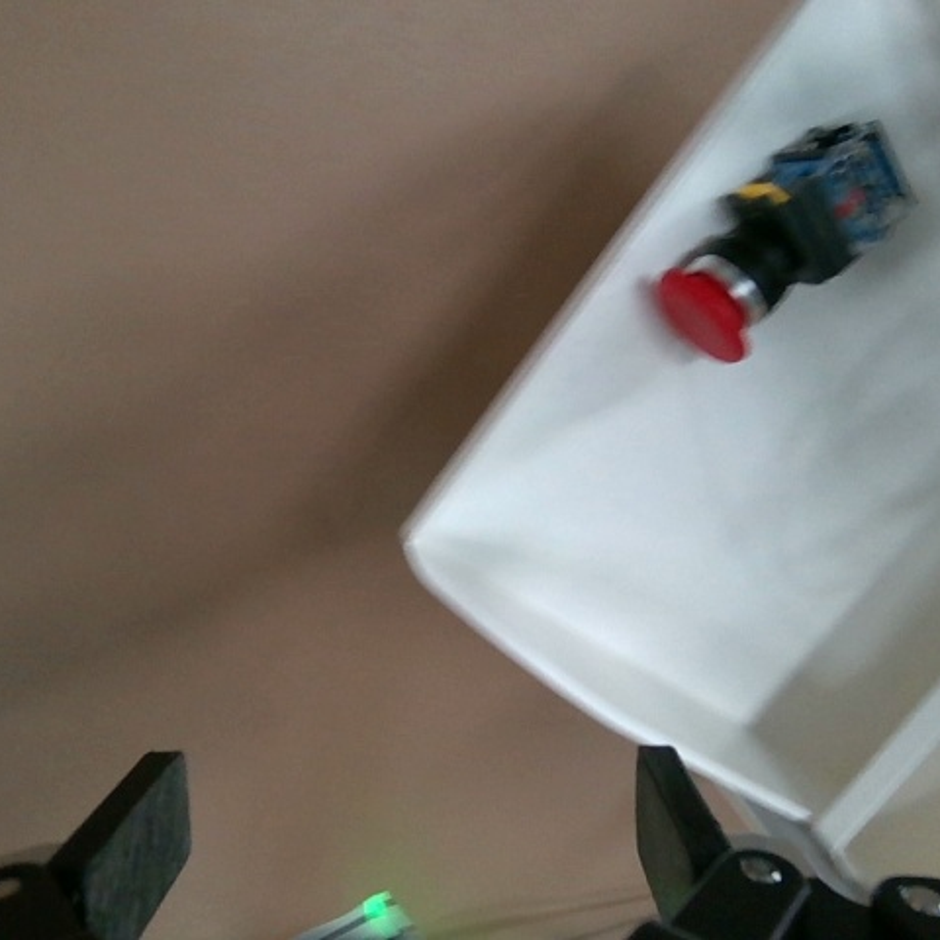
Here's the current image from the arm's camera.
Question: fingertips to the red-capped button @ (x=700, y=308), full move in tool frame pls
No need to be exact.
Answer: It's 8 centimeters right, 11 centimeters up and 9 centimeters forward in the gripper's frame.

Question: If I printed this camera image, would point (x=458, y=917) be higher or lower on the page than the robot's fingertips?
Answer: In the camera image, point (x=458, y=917) appears lower than the robot's fingertips.

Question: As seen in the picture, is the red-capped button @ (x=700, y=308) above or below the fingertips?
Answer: The red-capped button @ (x=700, y=308) appears above the fingertips in the picture.

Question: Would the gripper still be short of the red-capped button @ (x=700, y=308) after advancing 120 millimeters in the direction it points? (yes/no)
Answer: no

